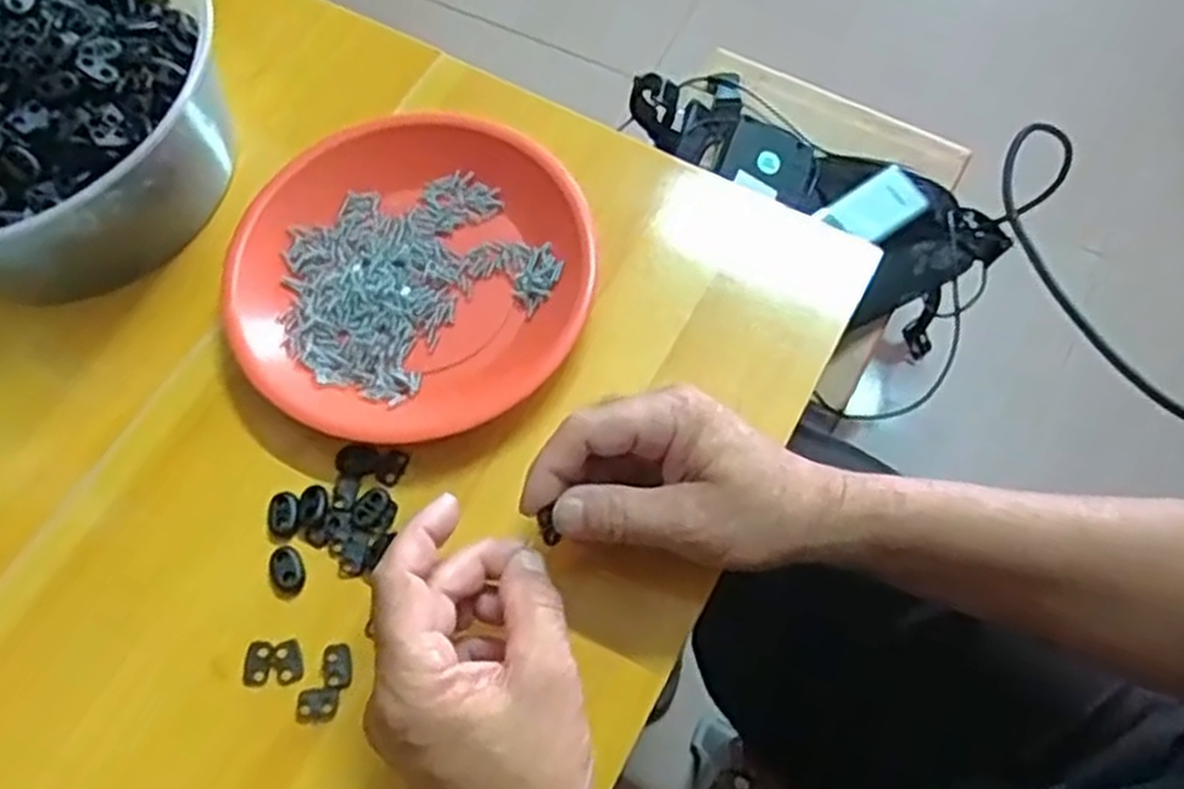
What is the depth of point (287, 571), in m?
0.416
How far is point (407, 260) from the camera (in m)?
0.459
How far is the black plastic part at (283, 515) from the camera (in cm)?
43.3
